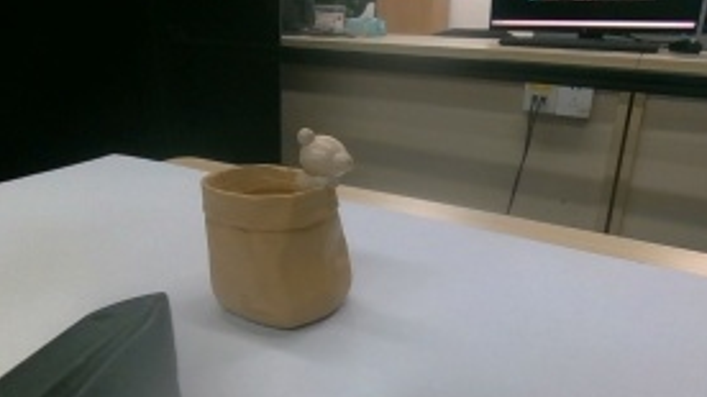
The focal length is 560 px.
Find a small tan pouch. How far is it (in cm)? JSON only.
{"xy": [277, 247], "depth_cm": 29.6}
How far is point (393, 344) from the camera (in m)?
0.306
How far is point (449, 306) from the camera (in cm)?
34.6
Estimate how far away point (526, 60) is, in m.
1.384
